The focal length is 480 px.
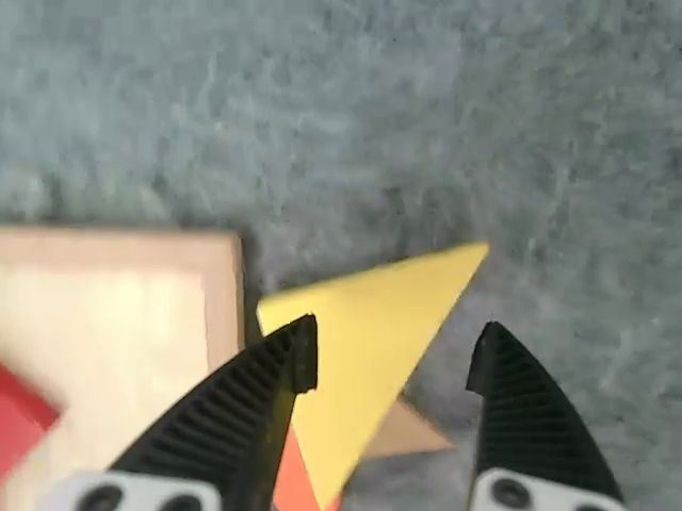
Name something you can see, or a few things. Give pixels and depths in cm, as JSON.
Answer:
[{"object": "yellow triangle", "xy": [410, 291], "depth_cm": 14.3}]

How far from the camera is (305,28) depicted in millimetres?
134

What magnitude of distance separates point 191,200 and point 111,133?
2.9 cm

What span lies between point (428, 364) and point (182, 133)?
10.7 centimetres

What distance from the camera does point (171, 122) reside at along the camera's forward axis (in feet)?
0.461

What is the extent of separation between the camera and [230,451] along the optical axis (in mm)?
84

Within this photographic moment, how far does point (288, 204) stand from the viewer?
0.147m

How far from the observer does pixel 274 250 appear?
0.498ft

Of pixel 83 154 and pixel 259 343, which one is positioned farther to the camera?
pixel 83 154

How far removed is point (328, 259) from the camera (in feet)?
0.500

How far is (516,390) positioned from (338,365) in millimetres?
60

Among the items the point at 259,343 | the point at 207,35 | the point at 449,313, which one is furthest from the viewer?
the point at 449,313

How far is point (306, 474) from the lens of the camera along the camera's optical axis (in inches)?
6.52

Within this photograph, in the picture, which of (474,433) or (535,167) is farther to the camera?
(474,433)

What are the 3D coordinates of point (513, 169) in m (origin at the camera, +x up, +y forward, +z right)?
(0.024, 0.145, 0.053)

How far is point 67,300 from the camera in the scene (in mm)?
154

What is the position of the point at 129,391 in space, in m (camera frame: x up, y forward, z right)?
(-0.047, 0.162, -0.069)

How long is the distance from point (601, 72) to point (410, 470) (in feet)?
0.467
